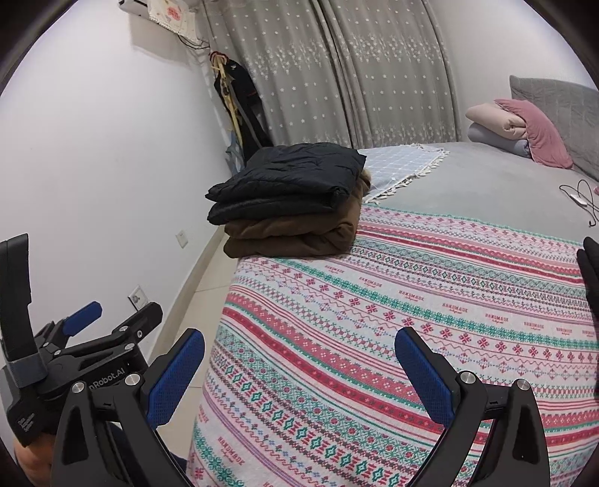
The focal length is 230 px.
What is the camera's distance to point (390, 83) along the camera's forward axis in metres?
1.681

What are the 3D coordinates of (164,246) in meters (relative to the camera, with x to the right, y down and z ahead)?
(-0.747, -0.093, 1.107)

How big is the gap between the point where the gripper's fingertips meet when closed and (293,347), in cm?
18.5

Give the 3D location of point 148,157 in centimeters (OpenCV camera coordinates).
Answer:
(-88.2, -60.9, 102.2)

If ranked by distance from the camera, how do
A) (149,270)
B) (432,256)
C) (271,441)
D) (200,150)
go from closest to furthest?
(271,441), (432,256), (149,270), (200,150)

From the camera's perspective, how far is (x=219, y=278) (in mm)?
1203

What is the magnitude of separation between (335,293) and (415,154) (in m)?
1.036

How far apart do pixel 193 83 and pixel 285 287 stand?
2173 mm

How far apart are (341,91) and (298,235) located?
82.99 inches

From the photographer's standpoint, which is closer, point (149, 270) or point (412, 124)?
point (149, 270)

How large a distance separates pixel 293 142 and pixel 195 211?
3.969 feet

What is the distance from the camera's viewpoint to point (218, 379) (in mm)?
279

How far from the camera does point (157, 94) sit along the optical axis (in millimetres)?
1026

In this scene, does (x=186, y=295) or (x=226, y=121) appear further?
(x=226, y=121)

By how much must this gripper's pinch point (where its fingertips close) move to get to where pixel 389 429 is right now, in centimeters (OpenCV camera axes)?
(8.9, 13.4, 5.2)

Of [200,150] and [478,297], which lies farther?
[200,150]

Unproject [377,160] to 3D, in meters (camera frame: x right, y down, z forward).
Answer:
(0.362, -0.487, 0.984)

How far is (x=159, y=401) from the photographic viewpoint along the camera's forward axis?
0.060m

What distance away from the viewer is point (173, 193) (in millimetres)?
1230

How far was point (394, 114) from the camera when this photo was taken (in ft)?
6.137

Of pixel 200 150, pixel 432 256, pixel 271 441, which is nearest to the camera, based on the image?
pixel 271 441

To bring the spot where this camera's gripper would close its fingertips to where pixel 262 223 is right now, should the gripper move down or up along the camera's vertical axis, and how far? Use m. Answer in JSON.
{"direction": "up", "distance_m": 0.118}

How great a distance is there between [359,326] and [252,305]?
18.2 centimetres

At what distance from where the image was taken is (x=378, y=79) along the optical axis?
5.456ft

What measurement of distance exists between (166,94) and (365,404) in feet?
6.395

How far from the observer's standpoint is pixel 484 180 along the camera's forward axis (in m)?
0.610

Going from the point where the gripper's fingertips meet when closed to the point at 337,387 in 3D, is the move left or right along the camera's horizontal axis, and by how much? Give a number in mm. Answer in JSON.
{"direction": "right", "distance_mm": 41}
